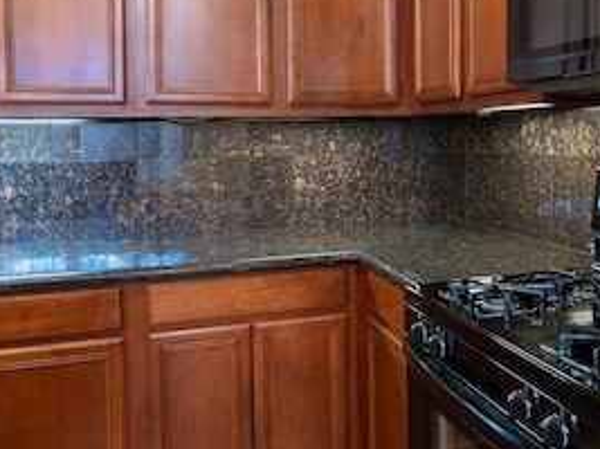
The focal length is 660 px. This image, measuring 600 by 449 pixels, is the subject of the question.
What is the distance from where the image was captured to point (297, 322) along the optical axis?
2195mm

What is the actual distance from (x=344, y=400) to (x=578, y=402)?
135 cm

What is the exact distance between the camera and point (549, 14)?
1457mm

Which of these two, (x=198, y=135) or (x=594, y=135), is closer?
(x=594, y=135)

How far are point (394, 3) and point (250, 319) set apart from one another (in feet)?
4.10

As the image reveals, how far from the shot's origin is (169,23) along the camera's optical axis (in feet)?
7.38

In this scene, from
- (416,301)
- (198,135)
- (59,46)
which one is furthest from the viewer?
(198,135)

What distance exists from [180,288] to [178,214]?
1.85 feet

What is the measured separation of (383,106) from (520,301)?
3.91ft

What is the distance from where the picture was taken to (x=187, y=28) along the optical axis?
7.43 feet

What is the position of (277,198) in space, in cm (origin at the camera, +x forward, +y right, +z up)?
(267, -8, 11)

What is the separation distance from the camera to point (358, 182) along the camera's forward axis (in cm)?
274

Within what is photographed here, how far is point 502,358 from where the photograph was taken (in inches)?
47.5

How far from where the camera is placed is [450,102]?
212 cm

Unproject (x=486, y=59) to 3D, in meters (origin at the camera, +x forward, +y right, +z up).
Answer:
(1.86, 0.55, 0.49)

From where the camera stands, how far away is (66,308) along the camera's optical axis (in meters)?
2.03

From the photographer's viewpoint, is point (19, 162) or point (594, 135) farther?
point (19, 162)

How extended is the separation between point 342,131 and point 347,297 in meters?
0.78

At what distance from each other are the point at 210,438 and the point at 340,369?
0.45 meters

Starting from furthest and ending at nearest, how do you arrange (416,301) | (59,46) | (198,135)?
(198,135) > (59,46) > (416,301)

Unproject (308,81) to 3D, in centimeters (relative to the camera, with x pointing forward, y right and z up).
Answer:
(237, 4, 52)

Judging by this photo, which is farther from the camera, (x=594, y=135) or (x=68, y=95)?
(x=68, y=95)

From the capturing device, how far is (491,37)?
1826 mm
